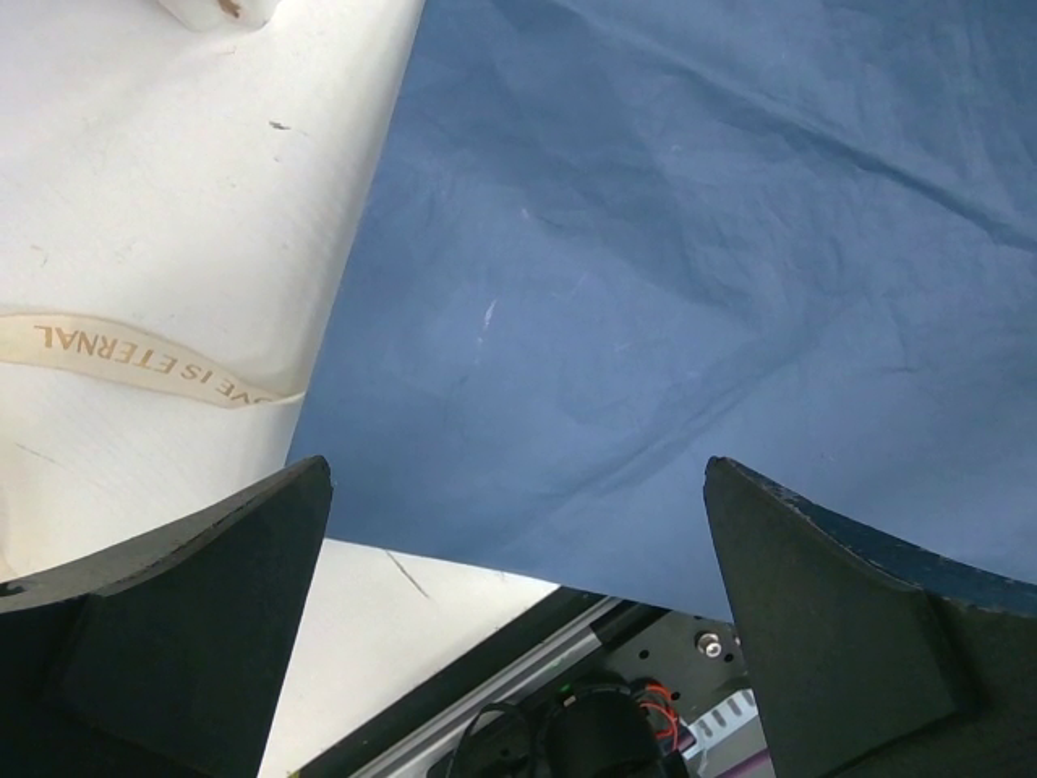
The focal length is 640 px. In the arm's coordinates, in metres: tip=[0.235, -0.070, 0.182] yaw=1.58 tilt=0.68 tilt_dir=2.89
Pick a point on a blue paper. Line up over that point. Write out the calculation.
Blue paper: at (671, 234)
Where the gripper would land: (449, 360)
Error right in the picture ≈ 0.111 m
Error up in the picture ≈ 0.059 m
Picture right, in the arm's axes = (cos(yaw), sin(yaw)) = (cos(1.58), sin(1.58)) = (-0.009, 1.000)
Picture up, in the arm's axes = (-sin(yaw), cos(yaw)) = (-1.000, -0.009)
Move = error right × picture right + error up × picture up = 0.111 × (-0.009, 1.000) + 0.059 × (-1.000, -0.009) = (-0.060, 0.110) m
Target = tip + move = (0.235, -0.070) + (-0.060, 0.110) = (0.175, 0.040) m
Distance to move = √((-0.060)² + 0.110²) = 0.125 m
Already lined up (within 0.02 m)? 0.125 ≥ 0.02, so no
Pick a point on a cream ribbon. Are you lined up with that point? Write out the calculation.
Cream ribbon: at (91, 347)
Where the gripper would land: (449, 360)
Error right in the picture ≈ -0.156 m
Error up in the picture ≈ 0.010 m
Picture right, in the arm's axes = (cos(yaw), sin(yaw)) = (cos(1.58), sin(1.58)) = (-0.009, 1.000)
Picture up, in the arm's axes = (-sin(yaw), cos(yaw)) = (-1.000, -0.009)
Move = error right × picture right + error up × picture up = -0.156 × (-0.009, 1.000) + 0.010 × (-1.000, -0.009) = (-0.009, -0.156) m
Target = tip + move = (0.235, -0.070) + (-0.009, -0.156) = (0.226, -0.226) m
Distance to move = √((-0.009)² + (-0.156)²) = 0.156 m
Lined up (within 0.02 m)? 0.156 ≥ 0.02, so no
